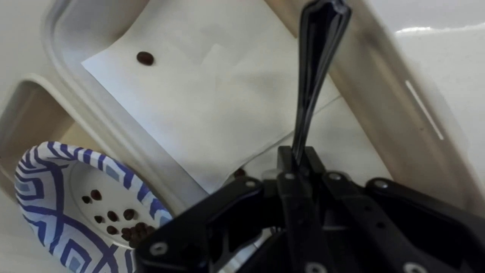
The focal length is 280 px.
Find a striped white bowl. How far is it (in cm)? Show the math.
Position in the image: (56, 212)
Endpoints: (18, 161), (125, 238)
Span in pixels = √((125 - 18)² + (238 - 161)²) = 132 px
Real span ≈ 10.9 cm
Distance from the camera = focal length · real span / span in pixels = 280 · 10.9 / 132 = 23.1 cm
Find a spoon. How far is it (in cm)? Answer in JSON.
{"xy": [312, 76], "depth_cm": 12.8}
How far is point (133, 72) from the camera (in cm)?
19.8
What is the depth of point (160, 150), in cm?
21.0
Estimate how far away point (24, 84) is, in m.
0.202
